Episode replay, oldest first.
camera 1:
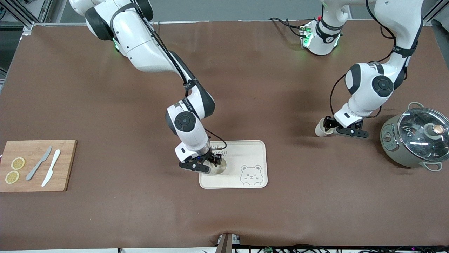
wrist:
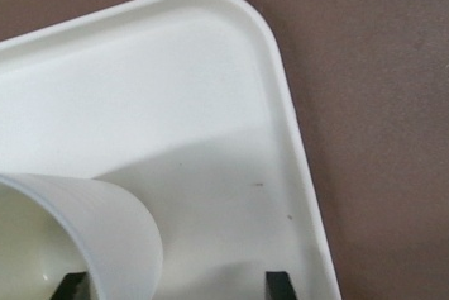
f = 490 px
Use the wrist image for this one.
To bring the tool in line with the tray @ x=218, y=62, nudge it right.
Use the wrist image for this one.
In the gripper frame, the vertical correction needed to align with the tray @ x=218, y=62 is 7.6 cm up.
